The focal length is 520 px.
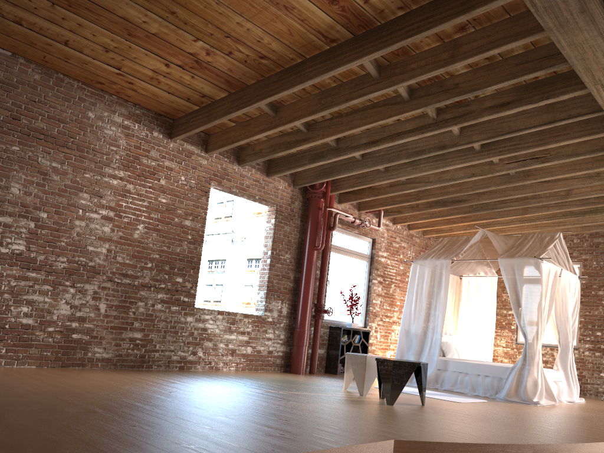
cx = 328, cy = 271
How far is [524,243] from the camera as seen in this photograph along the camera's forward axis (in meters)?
8.34

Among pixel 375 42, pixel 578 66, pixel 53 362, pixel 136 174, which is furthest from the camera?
pixel 136 174

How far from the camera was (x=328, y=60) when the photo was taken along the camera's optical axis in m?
5.17

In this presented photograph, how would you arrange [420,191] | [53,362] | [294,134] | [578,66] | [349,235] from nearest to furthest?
[578,66]
[53,362]
[294,134]
[420,191]
[349,235]

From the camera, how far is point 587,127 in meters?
6.26

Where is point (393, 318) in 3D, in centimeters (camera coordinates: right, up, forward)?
(137, -99, 1091)

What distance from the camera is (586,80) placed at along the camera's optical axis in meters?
4.56

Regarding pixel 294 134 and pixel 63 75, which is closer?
pixel 63 75

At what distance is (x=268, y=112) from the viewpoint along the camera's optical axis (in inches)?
255

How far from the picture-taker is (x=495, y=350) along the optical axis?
11.5 meters

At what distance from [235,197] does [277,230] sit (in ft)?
63.8

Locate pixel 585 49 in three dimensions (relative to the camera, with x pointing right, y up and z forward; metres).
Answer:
(2.02, 1.75, 4.11)

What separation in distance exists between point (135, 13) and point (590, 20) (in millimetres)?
3890

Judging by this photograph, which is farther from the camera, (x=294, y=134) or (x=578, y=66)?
(x=294, y=134)

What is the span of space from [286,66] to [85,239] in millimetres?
3125

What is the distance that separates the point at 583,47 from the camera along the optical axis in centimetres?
409

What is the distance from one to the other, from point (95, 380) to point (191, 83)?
3.47 m

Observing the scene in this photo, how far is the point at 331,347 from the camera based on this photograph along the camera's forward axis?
9.32m

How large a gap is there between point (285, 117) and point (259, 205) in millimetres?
19654

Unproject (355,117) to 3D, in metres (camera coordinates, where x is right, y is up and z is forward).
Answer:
(0.34, 1.90, 6.42)

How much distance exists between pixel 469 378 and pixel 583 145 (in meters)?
3.68

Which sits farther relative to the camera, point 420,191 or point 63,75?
point 420,191

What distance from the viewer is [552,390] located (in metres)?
7.59
